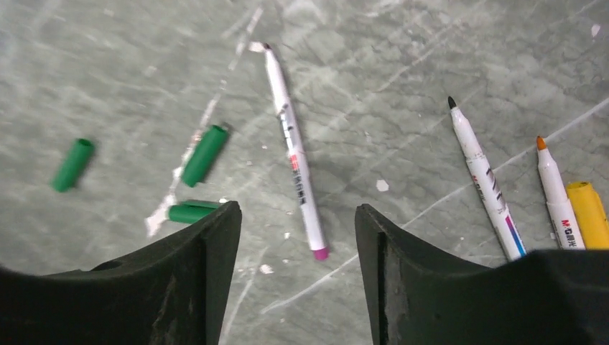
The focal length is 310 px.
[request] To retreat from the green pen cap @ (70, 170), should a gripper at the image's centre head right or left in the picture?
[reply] Right.
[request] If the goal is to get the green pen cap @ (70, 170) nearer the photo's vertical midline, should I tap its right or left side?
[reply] Left.
